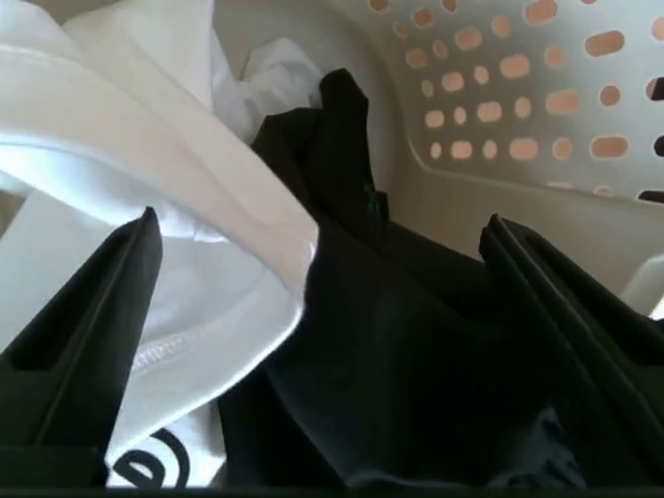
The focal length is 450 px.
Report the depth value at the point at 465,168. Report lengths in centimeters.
43.4 cm, roughly.
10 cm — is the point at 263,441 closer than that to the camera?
no
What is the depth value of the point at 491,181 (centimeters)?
Looks like 40.7 cm.
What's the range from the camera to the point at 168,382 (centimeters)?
14.0 cm.
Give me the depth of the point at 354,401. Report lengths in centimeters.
Roughly 15.9 cm from the viewpoint.
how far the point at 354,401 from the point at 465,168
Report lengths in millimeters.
About 326 mm apart.
